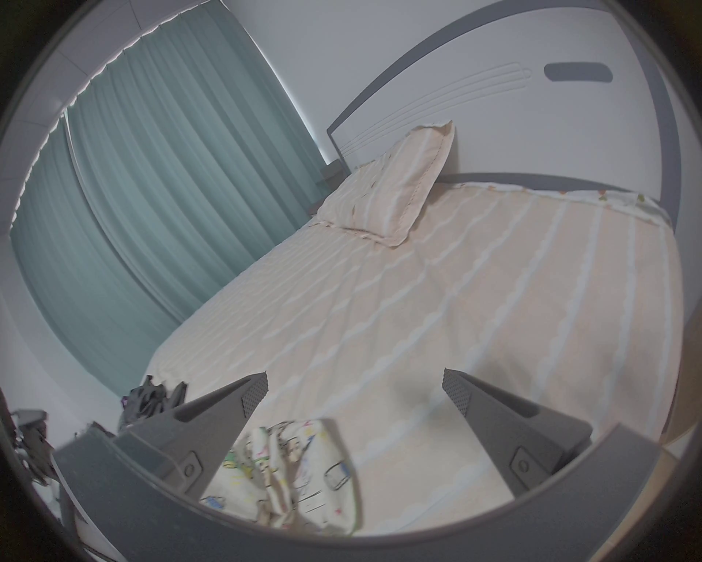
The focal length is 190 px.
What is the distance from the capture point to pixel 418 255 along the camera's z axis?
358 mm

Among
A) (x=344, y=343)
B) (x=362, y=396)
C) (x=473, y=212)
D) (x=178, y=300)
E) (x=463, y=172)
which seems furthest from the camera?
(x=178, y=300)

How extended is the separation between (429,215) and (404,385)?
415 mm

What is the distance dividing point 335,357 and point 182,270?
5.094ft

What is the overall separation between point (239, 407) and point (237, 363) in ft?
1.316

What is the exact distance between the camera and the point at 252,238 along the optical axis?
1337 millimetres

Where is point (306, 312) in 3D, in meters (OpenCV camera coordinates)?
(-0.095, 0.066, 0.397)

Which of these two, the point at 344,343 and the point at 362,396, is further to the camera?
the point at 344,343

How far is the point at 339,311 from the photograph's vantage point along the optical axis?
34.6cm

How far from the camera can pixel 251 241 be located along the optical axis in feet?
4.392

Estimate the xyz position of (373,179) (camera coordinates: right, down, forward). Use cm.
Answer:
(8.0, -34.8, 60.2)

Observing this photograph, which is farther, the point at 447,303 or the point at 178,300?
the point at 178,300

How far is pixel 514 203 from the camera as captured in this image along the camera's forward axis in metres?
0.324

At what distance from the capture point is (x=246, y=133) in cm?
104.6

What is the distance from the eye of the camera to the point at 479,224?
0.334 metres

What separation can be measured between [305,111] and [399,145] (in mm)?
1058

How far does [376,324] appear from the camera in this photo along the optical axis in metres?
0.282

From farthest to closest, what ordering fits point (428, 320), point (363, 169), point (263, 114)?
point (263, 114), point (363, 169), point (428, 320)

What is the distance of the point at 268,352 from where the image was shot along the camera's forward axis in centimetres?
35.4

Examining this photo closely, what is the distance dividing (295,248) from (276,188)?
806 millimetres

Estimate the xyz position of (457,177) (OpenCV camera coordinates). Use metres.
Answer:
(0.357, -0.347, 0.532)

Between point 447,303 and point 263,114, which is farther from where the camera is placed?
point 263,114

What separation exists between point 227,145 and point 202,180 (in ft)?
1.024
